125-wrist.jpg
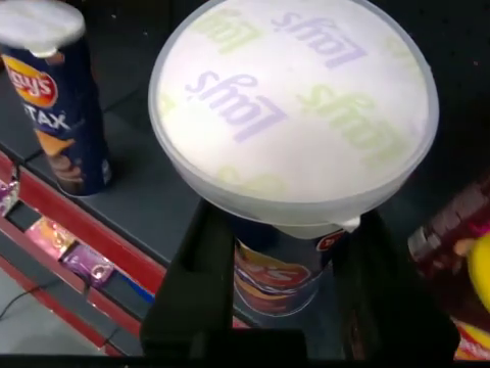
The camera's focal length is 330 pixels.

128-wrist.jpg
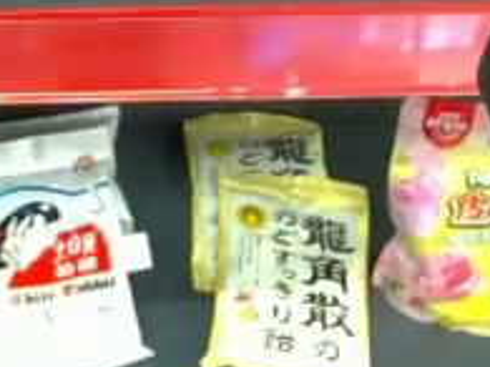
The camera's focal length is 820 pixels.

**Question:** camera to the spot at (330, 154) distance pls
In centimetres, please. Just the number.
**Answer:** 82.6

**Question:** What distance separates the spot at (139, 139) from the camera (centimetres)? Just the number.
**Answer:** 80.9

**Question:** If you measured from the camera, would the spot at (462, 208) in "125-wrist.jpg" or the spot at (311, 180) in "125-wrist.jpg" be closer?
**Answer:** spot at (311, 180) in "125-wrist.jpg"

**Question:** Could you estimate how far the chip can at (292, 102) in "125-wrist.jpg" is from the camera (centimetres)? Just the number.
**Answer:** 7.3

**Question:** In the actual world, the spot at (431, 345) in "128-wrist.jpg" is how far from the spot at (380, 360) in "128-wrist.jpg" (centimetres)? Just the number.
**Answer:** 4.6

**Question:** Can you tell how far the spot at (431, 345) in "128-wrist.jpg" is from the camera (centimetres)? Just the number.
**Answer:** 72.9

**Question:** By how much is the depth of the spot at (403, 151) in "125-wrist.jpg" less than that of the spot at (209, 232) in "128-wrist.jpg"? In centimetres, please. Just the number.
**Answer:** 67.0

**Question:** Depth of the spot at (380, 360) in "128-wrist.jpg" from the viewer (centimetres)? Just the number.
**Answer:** 71.3

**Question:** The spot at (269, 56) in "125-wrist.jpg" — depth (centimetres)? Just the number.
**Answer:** 7.8

